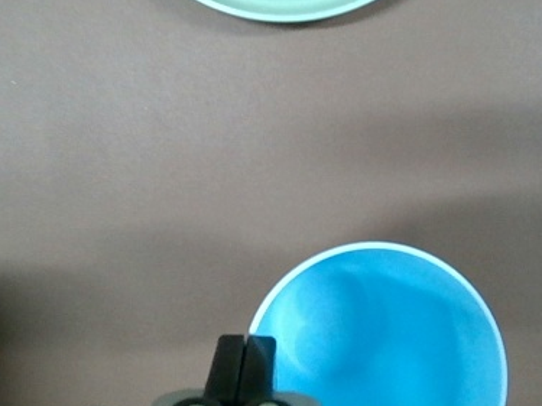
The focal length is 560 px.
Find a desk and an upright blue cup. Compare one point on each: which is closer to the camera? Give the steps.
Desk: pixel (31, 142), depth ~ 33.1 cm
Upright blue cup: pixel (385, 351), depth ~ 22.0 cm
Depths: 22.0 < 33.1
Closer to the camera: upright blue cup
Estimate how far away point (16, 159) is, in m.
0.333
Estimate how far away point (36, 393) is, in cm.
35.1
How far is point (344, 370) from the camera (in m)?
0.233
